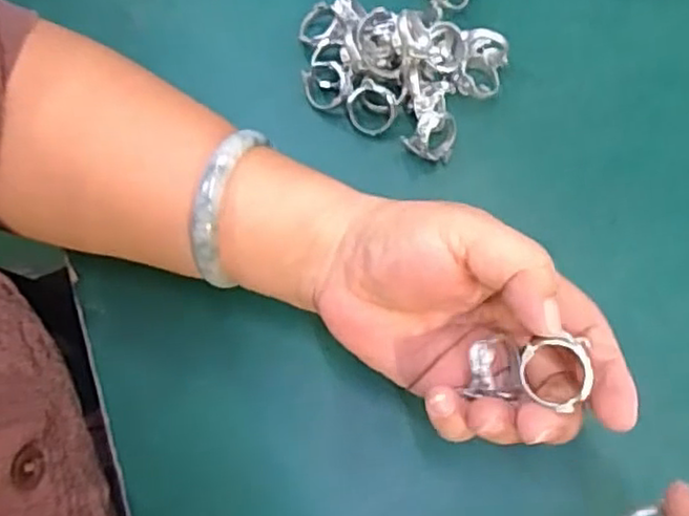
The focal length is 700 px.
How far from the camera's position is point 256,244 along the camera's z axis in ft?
0.931

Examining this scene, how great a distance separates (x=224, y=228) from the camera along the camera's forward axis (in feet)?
0.930

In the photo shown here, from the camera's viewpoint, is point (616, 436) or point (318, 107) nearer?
point (616, 436)

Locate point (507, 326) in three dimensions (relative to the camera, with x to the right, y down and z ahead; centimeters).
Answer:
(6.3, 2.7, 26.7)

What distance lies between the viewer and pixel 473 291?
255 mm

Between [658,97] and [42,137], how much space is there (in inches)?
12.16

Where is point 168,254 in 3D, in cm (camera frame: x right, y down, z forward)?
(-7.4, -0.1, 30.2)

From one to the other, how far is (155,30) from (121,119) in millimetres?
125

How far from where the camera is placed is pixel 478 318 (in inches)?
10.80

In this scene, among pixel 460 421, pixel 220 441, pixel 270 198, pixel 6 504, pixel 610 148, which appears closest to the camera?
pixel 6 504

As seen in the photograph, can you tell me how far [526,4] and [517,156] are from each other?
98 millimetres

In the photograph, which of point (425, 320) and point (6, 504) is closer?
point (6, 504)

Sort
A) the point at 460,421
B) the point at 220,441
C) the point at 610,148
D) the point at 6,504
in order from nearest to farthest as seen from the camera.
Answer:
1. the point at 6,504
2. the point at 460,421
3. the point at 220,441
4. the point at 610,148

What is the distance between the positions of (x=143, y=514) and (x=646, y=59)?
1.142ft

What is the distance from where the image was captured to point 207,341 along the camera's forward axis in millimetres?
328

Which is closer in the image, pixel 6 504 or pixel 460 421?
pixel 6 504

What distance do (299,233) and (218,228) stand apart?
33 mm

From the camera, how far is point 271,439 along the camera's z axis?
31.4 cm

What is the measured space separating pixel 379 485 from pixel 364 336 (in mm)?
75

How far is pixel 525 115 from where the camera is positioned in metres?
0.370

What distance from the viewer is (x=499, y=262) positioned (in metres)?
0.239

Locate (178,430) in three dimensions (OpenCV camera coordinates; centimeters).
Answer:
(-7.3, 7.6, 31.4)

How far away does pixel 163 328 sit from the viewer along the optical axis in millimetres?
332
